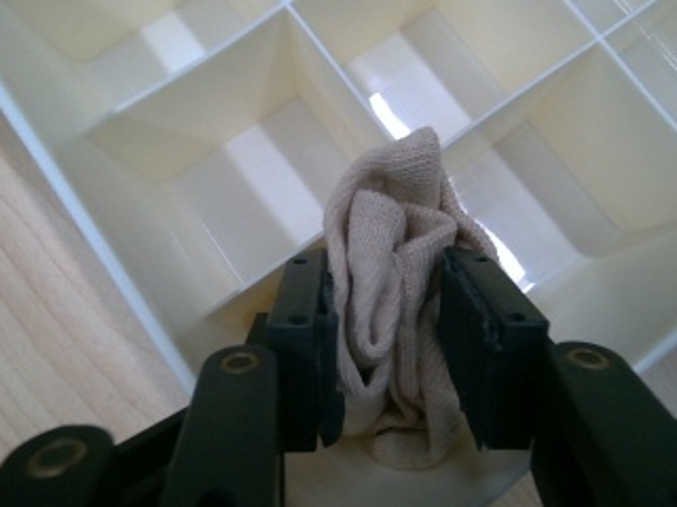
- which one is more distant pixel column 24, row 186 or the tray at pixel column 60, row 159
= pixel column 24, row 186
- Between pixel column 7, row 427 and pixel column 3, row 64, what's closest to the camera?
= pixel column 3, row 64
- how far apart the tray at pixel column 60, row 159 and pixel column 557, row 176
[cm]
= 15
- How far off is pixel column 3, row 351 from whoever took this picture (cm)?
= 16
- From the camera's point of view, is pixel column 557, row 176 more than 10 cm away? Write 1 for yes and 0 for no.
= 1
- How far back from the lens is pixel column 64, row 214 (cm)?
= 16
